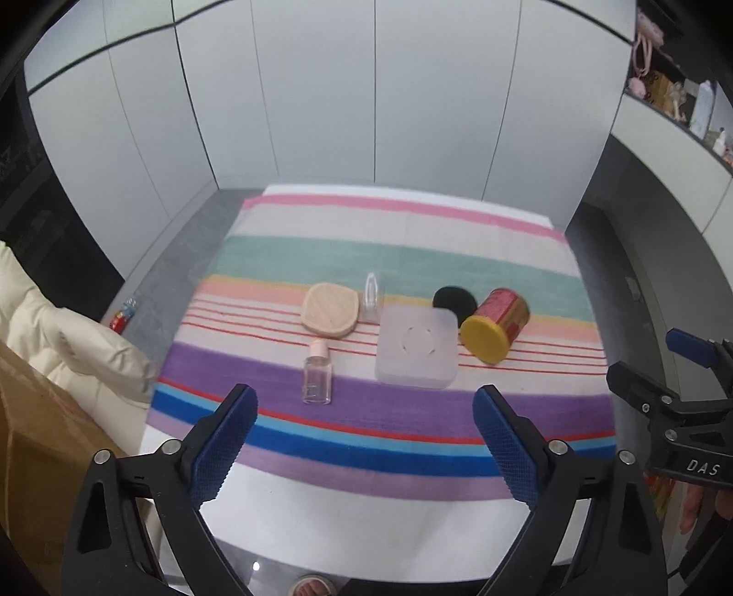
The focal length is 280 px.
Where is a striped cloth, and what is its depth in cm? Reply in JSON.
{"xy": [412, 229], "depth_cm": 40.0}
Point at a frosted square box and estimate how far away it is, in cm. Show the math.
Position in the image: (416, 346)
Opposite edges: (377, 341), (458, 350)
Apparent size = sqrt((458 - 377)^2 + (350 - 341)^2) = 81 px
Actual size ≈ 8.0 cm
Depth = focal length * actual size / apparent size = 280 * 8.0 / 81 = 27.7 cm
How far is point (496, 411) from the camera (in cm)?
8.7
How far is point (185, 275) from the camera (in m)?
0.98
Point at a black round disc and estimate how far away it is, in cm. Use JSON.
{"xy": [453, 300], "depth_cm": 31.2}
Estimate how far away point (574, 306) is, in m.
0.32
